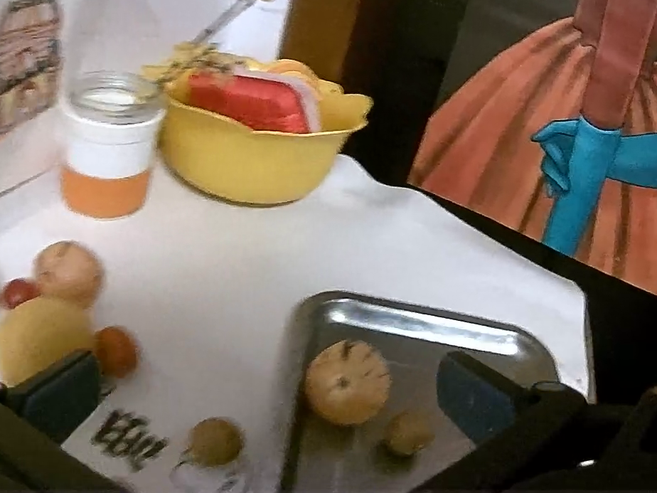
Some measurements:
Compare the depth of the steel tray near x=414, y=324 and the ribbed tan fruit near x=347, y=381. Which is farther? The steel tray.
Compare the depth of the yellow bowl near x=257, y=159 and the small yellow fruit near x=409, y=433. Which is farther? The yellow bowl.
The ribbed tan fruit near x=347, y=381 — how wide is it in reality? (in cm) 5.2 cm.
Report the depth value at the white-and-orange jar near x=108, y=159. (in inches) 15.6 in.
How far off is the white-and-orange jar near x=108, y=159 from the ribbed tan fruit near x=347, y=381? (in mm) 244 mm.
